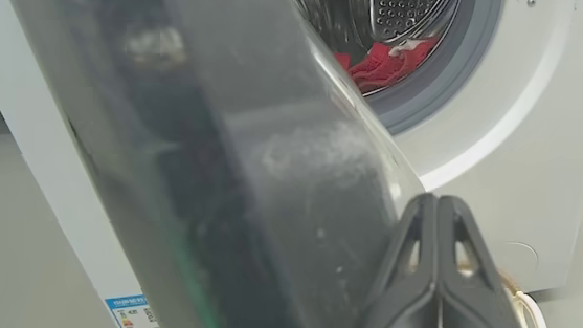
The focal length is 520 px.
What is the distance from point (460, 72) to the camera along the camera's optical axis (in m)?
0.458

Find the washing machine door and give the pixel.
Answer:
[156, 66]

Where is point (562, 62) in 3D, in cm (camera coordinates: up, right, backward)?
(9.2, 24.6, -43.0)

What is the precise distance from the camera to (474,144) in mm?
501

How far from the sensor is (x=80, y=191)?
519 millimetres

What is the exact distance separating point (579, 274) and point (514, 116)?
340 mm

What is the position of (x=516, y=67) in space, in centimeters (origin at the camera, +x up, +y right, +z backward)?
(8.9, 20.9, -45.2)

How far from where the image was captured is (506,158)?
496 mm

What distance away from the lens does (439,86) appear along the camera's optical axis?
18.35 inches

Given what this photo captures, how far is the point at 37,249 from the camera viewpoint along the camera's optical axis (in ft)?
2.896

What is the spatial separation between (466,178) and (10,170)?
87.2cm

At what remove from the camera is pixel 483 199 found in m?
0.527

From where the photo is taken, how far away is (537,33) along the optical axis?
0.430 meters

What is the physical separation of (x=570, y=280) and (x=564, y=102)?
1.079 feet
